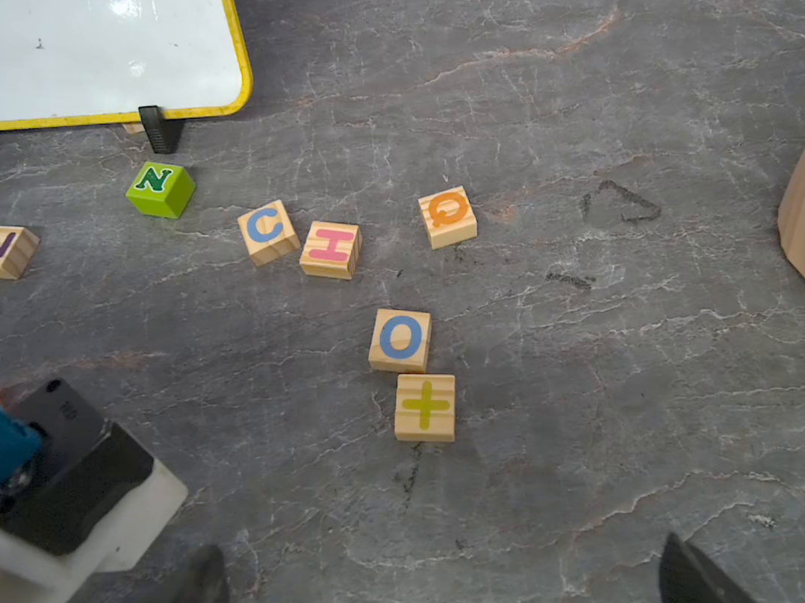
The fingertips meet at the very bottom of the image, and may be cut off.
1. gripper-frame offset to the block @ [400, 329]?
2.4 centimeters to the left, then 5.3 centimeters down, then 17.7 centimeters forward
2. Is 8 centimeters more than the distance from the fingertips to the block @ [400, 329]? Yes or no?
No
